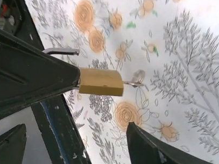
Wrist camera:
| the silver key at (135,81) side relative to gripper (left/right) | right |
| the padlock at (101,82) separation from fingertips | 3.7 cm |
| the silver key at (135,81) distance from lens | 24.2 cm |
